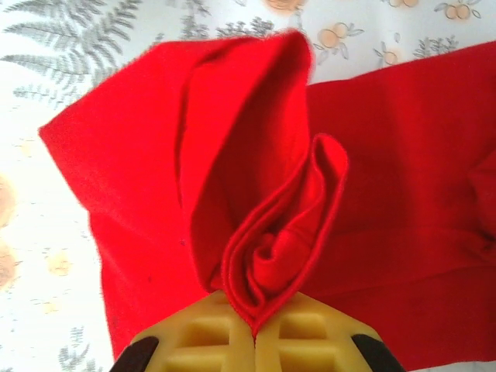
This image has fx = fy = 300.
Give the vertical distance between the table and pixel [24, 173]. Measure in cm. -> Measured up from the table, pixel [24, 173] is at 0.0 cm.
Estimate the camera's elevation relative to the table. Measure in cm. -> The camera is 19.1 cm above the table.
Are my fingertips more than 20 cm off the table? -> no
